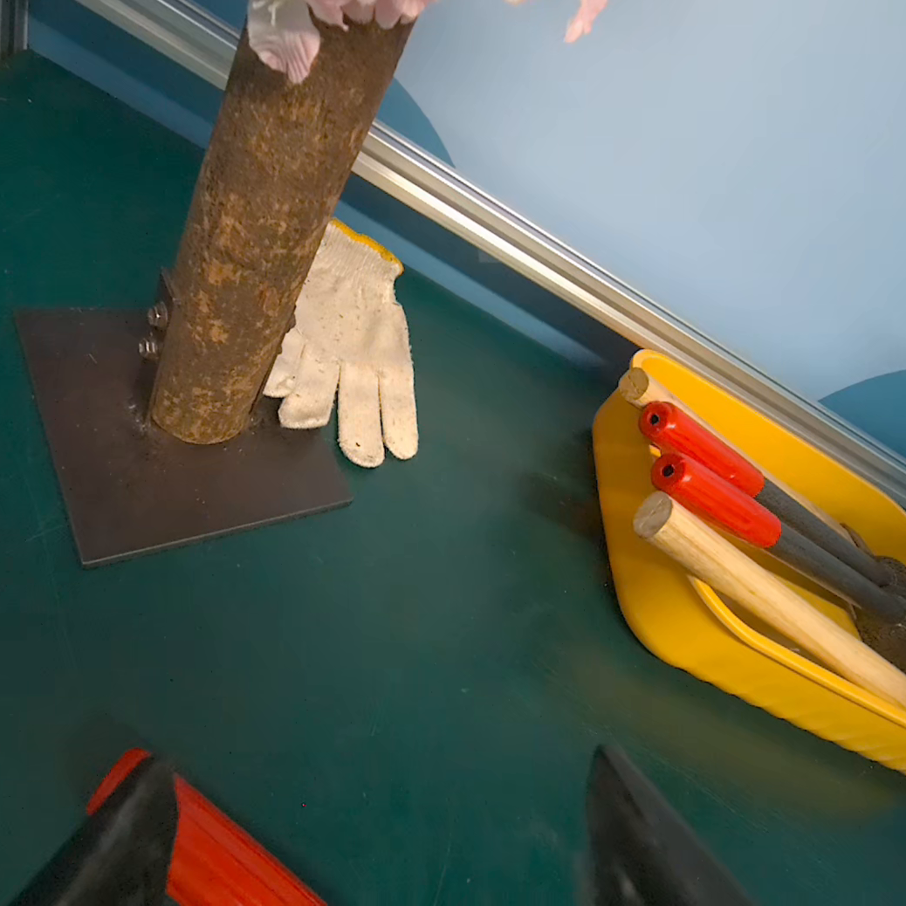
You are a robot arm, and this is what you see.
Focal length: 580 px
Direction in the image for moving the wooden handle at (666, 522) to the white work glove? Answer up or down. -> Up.
To place the wooden handle at the dark base plate at (154, 493), which direction across the image would it travel, left or right? -> Left.
Along the camera's depth axis, is the white work glove closer or farther than the brown trunk? -> Farther.
In the picture, would the wooden handle be moved right or left to get to the brown trunk? -> Left.
depth check: moving the brown trunk to the wooden handle, does it go closer to the camera or farther from it? -> Farther.
Horizontal position check: is the white work glove right or left of the dark base plate at (154, 493) in the image? -> Right.
Would the fingertips end up short of the dark base plate at (154, 493) if the gripper moved forward exactly 40 centimeters? Reply YES or NO. -> NO.
can you tell me if the white work glove is down or up from the dark base plate at (154, 493) in the picture? -> Up.
